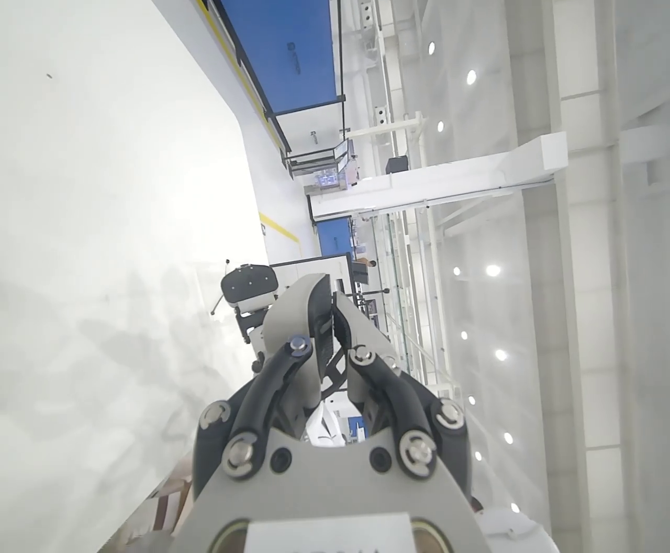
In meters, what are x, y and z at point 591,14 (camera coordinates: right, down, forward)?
(2.575, -2.627, 2.297)

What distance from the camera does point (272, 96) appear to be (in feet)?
7.193

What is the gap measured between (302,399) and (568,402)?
13.725ft

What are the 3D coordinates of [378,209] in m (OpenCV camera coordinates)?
(0.686, -0.978, 3.195)

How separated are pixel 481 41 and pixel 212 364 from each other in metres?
4.561

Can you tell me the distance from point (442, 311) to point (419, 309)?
0.416 metres

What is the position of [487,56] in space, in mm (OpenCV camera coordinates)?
(1957, -2776, 2895)

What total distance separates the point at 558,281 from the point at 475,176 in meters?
1.556

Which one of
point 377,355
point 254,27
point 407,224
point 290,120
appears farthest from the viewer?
point 407,224

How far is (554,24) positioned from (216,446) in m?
4.199

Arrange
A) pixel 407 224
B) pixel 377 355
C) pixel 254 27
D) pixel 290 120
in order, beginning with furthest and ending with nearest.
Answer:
pixel 407 224, pixel 290 120, pixel 254 27, pixel 377 355

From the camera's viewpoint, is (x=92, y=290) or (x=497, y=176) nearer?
(x=92, y=290)

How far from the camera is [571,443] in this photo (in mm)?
2804

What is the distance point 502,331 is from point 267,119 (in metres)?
4.021

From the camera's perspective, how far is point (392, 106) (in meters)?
3.976

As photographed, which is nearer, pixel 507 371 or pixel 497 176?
pixel 497 176

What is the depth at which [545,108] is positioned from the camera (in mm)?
2736

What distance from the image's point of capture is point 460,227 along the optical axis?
12.454ft

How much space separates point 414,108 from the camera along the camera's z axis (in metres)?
3.909

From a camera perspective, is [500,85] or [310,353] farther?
[500,85]

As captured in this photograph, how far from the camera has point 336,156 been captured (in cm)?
260.9

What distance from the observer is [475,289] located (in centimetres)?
368.9

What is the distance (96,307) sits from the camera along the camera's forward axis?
0.640 feet
